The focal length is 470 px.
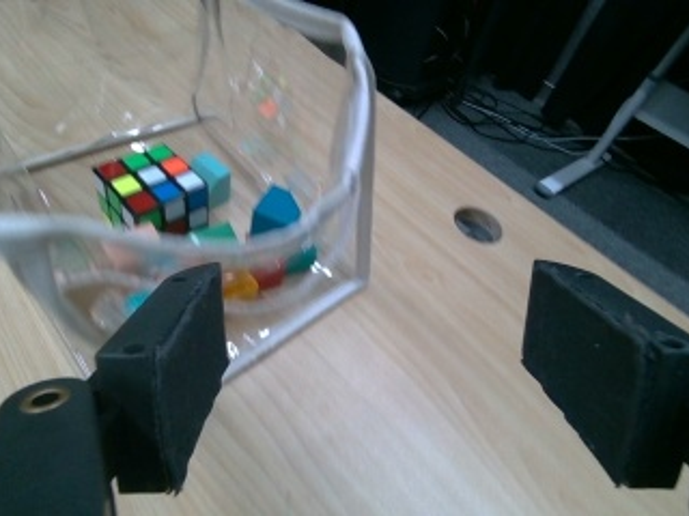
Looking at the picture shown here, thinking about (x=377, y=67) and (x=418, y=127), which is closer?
(x=418, y=127)

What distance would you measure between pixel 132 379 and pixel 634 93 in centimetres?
219.2

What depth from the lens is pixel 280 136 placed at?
475 mm

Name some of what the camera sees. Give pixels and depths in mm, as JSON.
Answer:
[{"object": "cube", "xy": [149, 188], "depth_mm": 306}]

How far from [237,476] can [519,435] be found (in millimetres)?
187

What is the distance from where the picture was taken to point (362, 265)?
35.5 cm

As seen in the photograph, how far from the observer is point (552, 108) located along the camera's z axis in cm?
203.2

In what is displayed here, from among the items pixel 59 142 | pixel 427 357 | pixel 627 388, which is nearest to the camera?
pixel 627 388

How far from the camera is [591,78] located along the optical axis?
188.4 cm

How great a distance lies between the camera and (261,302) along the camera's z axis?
33.8cm

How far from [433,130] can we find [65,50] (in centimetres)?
148.8

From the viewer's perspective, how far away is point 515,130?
6.394 feet

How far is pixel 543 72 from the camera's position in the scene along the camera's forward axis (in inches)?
82.18

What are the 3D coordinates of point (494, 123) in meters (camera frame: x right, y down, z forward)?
(0.619, -0.558, 1.949)

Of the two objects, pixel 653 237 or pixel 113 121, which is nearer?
pixel 113 121

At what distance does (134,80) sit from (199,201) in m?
0.246

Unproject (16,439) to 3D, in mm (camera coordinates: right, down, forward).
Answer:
(-37, 21, 52)

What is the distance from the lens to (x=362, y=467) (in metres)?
0.279
